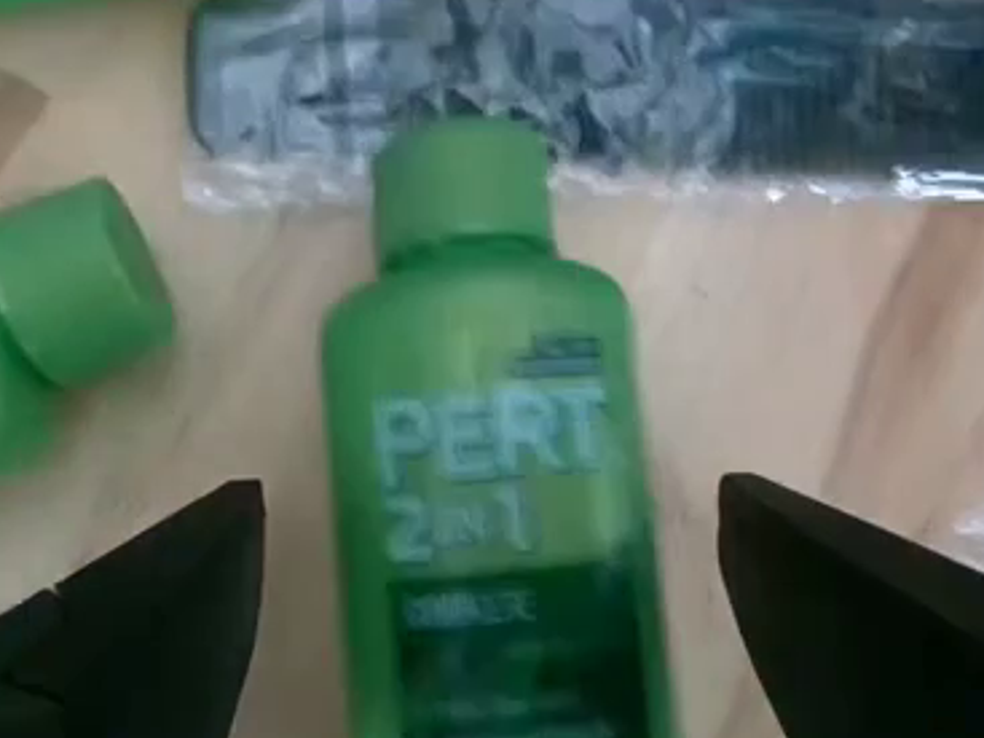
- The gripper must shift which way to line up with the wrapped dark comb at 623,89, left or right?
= right
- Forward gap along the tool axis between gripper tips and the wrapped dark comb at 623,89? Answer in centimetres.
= 4.2
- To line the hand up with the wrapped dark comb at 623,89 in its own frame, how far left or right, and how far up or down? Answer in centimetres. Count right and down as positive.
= (2.0, -4.8)
